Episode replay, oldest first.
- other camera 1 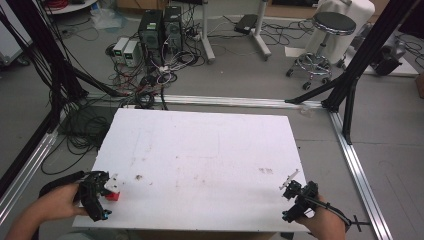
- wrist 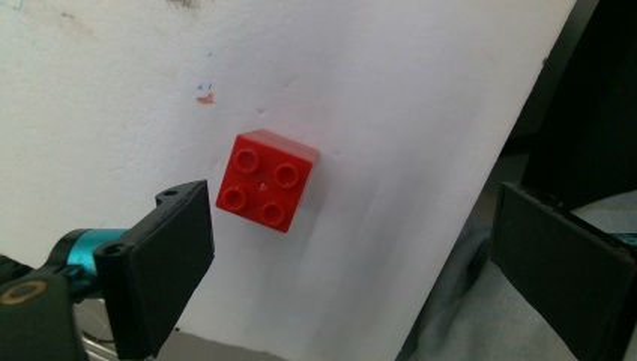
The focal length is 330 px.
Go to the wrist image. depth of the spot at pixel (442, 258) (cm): 16
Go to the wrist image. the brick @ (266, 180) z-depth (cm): 13
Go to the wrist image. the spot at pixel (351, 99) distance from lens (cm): 15
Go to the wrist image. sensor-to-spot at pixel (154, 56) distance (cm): 16
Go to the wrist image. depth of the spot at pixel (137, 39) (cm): 16
